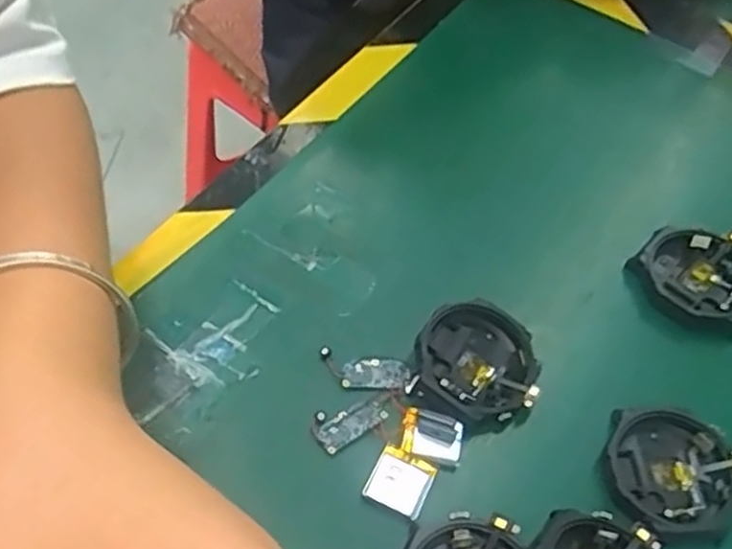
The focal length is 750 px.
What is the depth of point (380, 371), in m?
0.298
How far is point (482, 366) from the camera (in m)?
0.294
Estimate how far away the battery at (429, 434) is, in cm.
28.2
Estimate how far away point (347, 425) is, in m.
0.286
